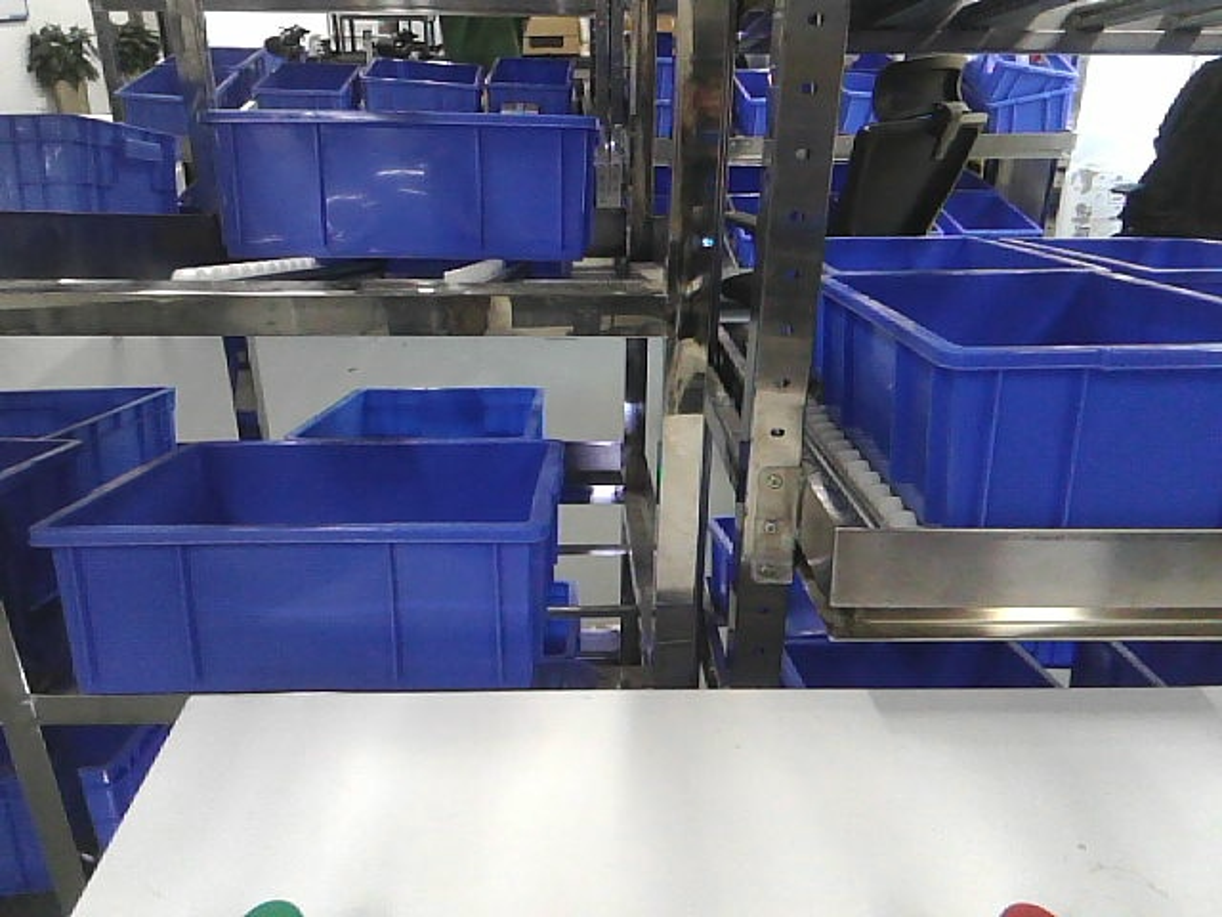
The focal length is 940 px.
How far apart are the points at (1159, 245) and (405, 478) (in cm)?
130.5
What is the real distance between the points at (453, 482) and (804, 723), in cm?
57.1
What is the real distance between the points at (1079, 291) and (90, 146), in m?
1.244
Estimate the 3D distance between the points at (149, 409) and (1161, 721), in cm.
146.0
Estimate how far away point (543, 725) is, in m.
0.805
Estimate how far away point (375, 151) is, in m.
1.140
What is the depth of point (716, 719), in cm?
81.2
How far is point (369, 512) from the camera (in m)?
1.204
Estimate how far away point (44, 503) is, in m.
1.100
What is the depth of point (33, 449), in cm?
117.7
